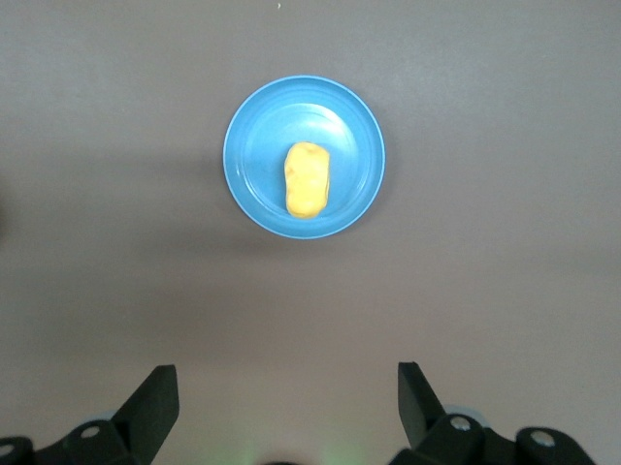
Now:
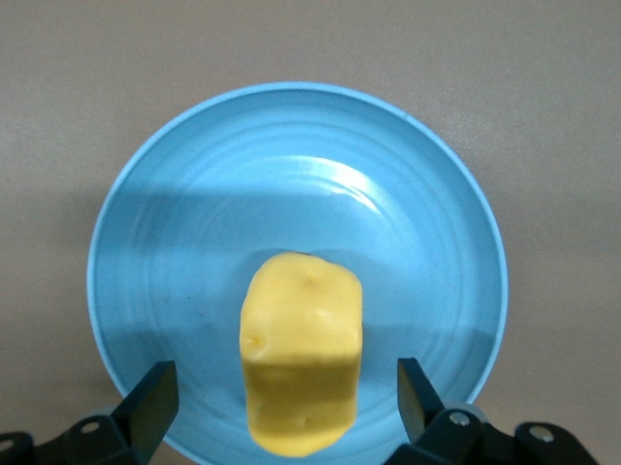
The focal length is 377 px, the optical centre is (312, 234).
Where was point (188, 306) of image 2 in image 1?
[259, 167]
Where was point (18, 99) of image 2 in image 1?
[187, 76]
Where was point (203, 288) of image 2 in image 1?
[265, 159]
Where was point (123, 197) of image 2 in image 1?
[236, 119]
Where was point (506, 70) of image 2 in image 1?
[391, 69]
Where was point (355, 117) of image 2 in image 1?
[329, 88]
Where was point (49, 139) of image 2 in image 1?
[200, 94]
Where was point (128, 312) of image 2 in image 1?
[235, 168]
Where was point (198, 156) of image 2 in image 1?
[265, 103]
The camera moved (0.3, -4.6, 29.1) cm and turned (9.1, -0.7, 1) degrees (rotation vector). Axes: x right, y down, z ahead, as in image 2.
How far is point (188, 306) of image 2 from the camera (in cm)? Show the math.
Same point in image 1: (259, 167)
Lens distortion: small
With the camera's turn undone = (259, 167) rotated by (-9.1, 0.7, -1) degrees = (264, 229)
Disparity in y = 229 - 306 = -77 px
Pixels from centre = 229 - 234 = -5 px
Depth = (focal length × move down - pixels from centre × move ahead) / disparity = (377 × (-4.6) - (-5) × 29.1) / (-77) = (-1734.2 - (-145.5)) / (-77) = -1588.7 / (-77) = 20.6 cm
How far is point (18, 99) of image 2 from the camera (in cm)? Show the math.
Same point in image 1: (187, 76)
Lens distortion: small
With the camera's turn undone = (187, 76) rotated by (-9.1, 0.7, -1) degrees = (196, 145)
Disparity in x = 196 - 18 = 178 px
Pixels from centre = 196 - 312 = -116 px
Depth = (focal length × move right - pixels from centre × move ahead) / disparity = (377 × 0.3 - (-116) × 29.1) / 178 = (113.1 - (-3375.6)) / 178 = 3488.7 / 178 = 19.6 cm
